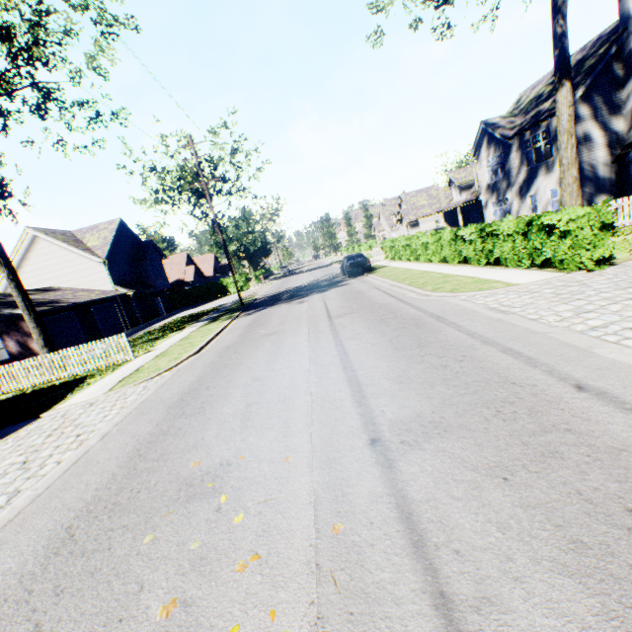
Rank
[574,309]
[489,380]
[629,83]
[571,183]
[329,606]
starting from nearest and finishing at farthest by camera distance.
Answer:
[329,606]
[489,380]
[574,309]
[571,183]
[629,83]

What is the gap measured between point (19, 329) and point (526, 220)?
28437 mm

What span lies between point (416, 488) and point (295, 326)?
30.3 feet

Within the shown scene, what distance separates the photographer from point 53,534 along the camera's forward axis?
12.8 feet

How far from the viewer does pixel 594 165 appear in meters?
19.8

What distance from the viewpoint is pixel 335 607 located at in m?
2.29

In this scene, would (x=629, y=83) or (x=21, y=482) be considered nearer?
(x=21, y=482)

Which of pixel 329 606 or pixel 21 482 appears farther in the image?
pixel 21 482

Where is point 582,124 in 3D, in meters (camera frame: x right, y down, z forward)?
(16.25, -11.67, 19.30)

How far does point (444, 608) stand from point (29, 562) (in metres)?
4.40

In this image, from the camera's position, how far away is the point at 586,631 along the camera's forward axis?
5.98ft

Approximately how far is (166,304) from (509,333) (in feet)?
132

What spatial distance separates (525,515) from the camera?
2.57m

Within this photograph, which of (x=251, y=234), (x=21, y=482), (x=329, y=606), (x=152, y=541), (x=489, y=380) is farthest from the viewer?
(x=251, y=234)

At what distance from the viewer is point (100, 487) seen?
4668 millimetres

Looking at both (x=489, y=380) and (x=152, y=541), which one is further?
(x=489, y=380)

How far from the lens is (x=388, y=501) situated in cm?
308

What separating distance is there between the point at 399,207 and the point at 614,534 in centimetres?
5515

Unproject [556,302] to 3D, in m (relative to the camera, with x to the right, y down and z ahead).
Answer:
(5.37, -0.30, 7.05)

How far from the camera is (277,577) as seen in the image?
2.63 meters

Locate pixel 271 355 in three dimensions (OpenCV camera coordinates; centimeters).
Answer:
(-130, 113, 913)

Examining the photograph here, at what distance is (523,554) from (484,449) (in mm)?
1177

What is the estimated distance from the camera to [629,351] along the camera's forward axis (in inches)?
175
